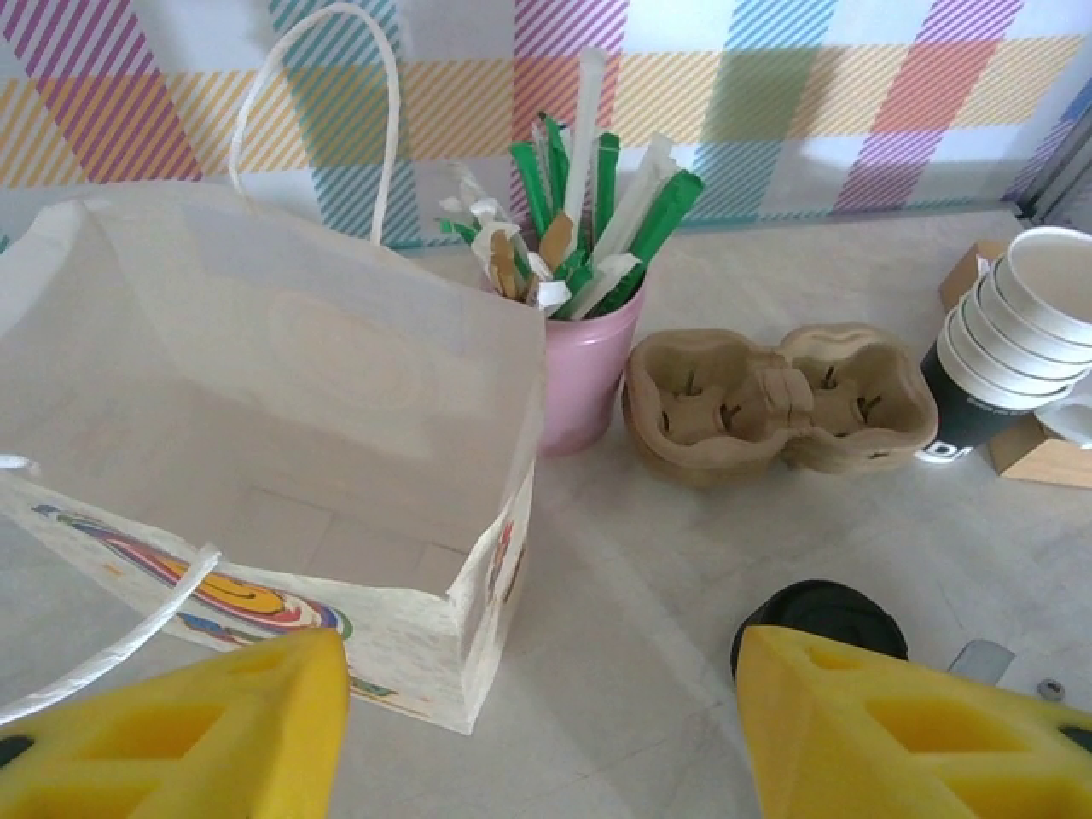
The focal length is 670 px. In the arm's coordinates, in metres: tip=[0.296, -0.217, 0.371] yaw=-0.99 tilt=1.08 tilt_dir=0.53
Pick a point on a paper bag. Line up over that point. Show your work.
Paper bag: pixel (307, 393)
Where the gripper would land: below the image
Error right in the image ~ -0.108 m
Error up in the image ~ 0.200 m
Image right, in the arm's axes = (cos(yaw), sin(yaw)) = (cos(-0.99), sin(-0.99)) = (0.549, -0.836)
Image up, in the arm's axes = (-sin(yaw), cos(yaw)) = (0.836, 0.549)
Move = error right * image right + error up * image up = -0.108 * (0.549, -0.836) + 0.200 * (0.836, 0.549) = (0.108, 0.200) m
Target = tip + move = (0.296, -0.217) + (0.108, 0.200) = (0.404, -0.017) m
Length of the move = sqrt(0.108**2 + 0.200**2) = 0.227 m
Lined up before moving (within 0.02 m)? 0.227 >= 0.02, so no
